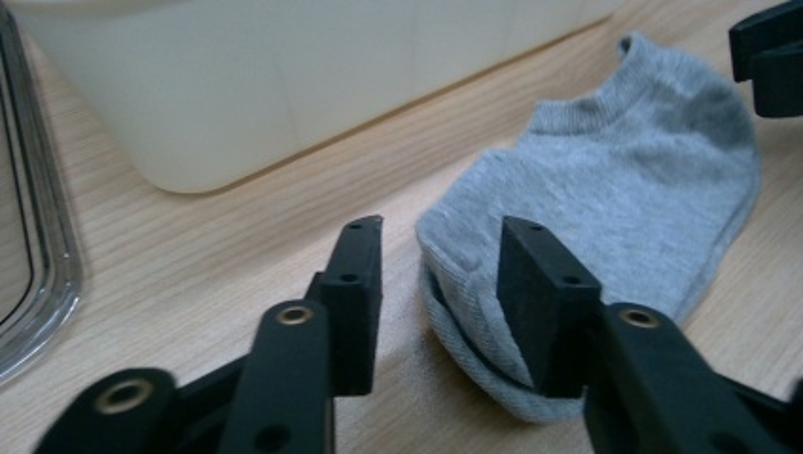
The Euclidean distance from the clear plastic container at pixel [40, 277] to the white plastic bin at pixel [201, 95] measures 7.9 cm.
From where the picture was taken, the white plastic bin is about 12.8 cm away.
